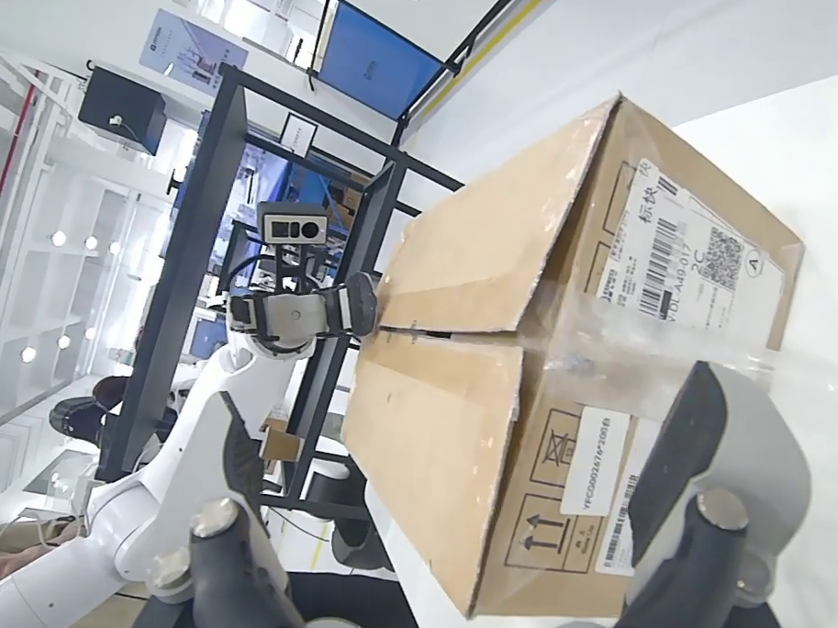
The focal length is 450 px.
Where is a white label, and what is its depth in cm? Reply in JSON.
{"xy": [596, 461], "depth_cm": 20.8}
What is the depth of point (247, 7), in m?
4.314
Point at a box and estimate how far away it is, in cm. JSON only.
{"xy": [507, 481], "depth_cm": 19.0}
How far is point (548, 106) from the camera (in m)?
1.867
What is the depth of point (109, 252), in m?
4.390
